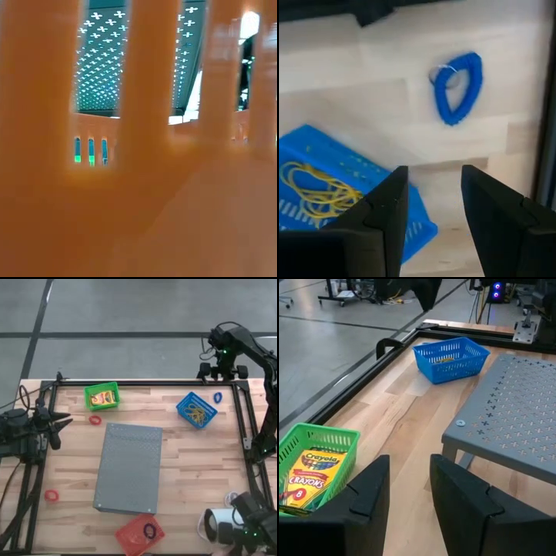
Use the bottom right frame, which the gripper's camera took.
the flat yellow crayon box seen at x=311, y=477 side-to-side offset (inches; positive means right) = -4.6
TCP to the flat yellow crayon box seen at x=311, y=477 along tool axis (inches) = 7.8
